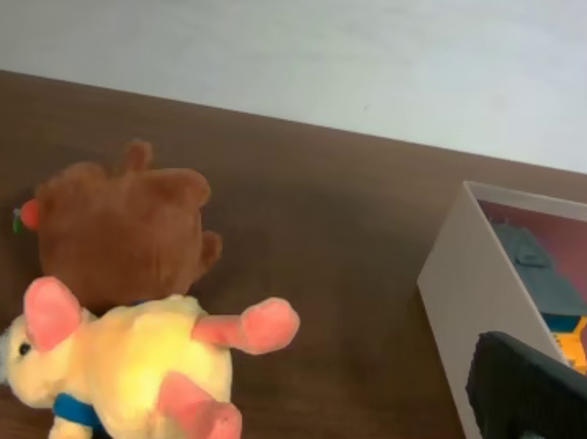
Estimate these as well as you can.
Prompt: With sorted(objs, key=lambda o: o.x), would the brown plush located at (129, 250) appear after or before a detection at the image's centre column?
Response: before

Prompt: If this photo were printed as a transparency, would the yellow plush located at (129, 369) appear on the right or left when viewed face-down?
Response: right

Prompt: To slide the yellow plush located at (129, 369) to the horizontal centre of the photo, which way should it move, right or left?
Response: right

